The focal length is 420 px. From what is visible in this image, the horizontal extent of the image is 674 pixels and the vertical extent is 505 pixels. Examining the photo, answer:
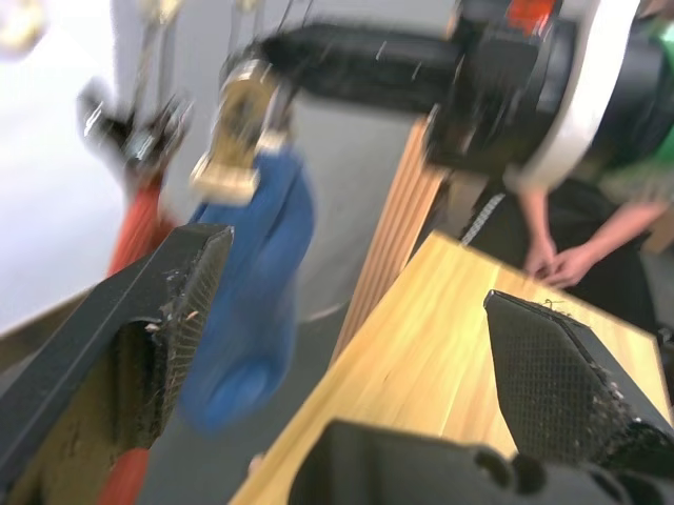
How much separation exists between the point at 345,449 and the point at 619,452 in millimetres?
47

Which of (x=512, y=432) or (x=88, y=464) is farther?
(x=512, y=432)

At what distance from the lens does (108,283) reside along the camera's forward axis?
0.068m

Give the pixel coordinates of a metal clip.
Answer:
(238, 136)

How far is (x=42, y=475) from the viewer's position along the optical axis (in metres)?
0.052

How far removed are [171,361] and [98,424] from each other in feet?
0.045

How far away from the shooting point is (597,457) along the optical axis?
67 millimetres

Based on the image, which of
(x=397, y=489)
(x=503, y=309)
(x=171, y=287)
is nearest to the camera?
(x=397, y=489)

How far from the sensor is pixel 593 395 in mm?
70

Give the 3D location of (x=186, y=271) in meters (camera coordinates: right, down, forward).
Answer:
(-0.027, 0.003, 0.073)

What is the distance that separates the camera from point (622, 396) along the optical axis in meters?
0.066

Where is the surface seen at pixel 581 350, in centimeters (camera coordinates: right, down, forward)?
(4.4, 1.8, 7.5)

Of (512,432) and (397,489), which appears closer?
(397,489)

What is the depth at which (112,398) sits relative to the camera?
6.3cm

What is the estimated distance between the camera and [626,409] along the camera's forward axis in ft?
0.210

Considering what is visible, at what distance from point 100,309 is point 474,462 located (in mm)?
58

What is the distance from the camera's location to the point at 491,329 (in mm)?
104
